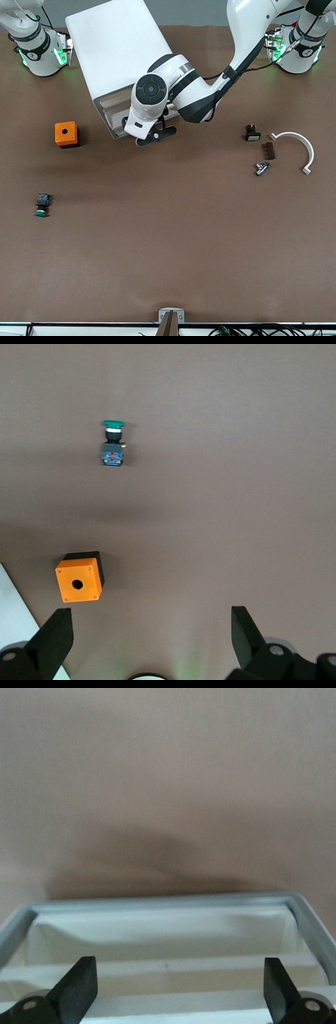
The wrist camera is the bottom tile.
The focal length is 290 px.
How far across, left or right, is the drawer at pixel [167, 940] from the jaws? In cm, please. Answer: 2.3 centimetres left, roughly.
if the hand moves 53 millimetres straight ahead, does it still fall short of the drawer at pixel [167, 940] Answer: Yes
